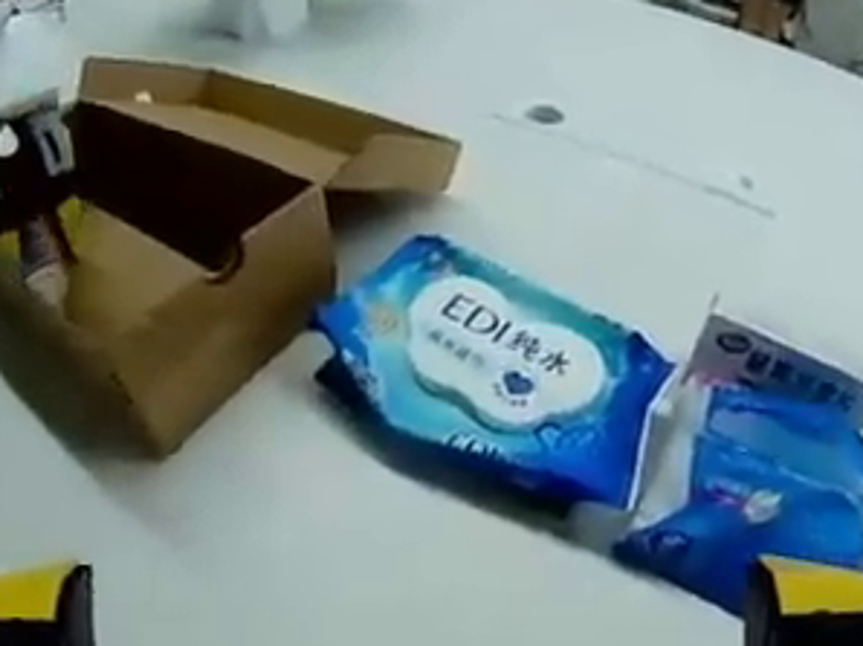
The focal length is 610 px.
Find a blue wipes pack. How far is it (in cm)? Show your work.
Pixel: (487, 360)
Edge pixels: (339, 294), (644, 442)
Apparent size = √((644 - 339)² + (442 - 294)²) = 339 px
Physical size ≈ 17.5 cm
Depth = focal length × physical size / apparent size = 610 × 17.5 / 339 = 31.5 cm
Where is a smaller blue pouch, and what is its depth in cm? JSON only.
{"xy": [765, 488], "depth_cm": 22.7}
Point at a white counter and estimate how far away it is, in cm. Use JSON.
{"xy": [444, 635], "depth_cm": 24.0}
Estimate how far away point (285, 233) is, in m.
0.322
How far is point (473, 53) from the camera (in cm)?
72.0
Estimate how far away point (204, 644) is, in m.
0.234
